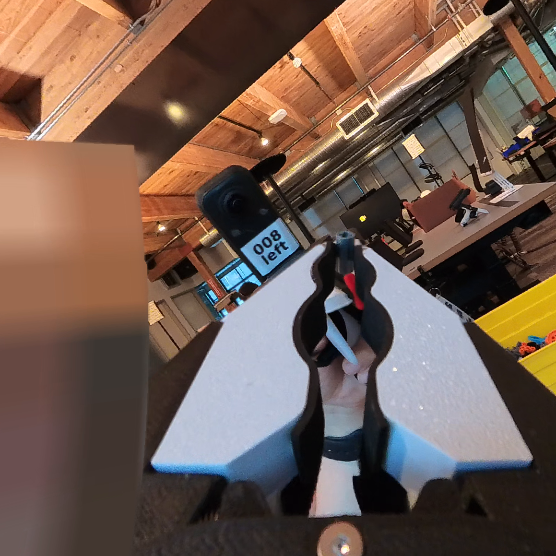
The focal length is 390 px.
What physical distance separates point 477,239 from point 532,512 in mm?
1691

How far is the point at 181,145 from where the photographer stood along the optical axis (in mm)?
3169

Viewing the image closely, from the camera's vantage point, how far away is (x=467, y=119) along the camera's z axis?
1.936m

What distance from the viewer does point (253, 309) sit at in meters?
0.102

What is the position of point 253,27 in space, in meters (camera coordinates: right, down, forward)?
(-0.128, -1.716, 2.731)

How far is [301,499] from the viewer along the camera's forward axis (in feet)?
0.875

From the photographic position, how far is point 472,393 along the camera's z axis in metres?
0.070

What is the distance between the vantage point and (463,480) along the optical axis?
5.8 centimetres

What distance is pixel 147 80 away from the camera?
10.220ft

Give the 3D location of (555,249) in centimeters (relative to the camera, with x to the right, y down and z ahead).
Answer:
(241.7, -24.8, 295.3)

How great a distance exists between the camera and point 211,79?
2.932 m

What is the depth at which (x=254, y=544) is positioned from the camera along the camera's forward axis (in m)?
0.052

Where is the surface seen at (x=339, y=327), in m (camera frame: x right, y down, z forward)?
(0.042, 0.032, 0.240)
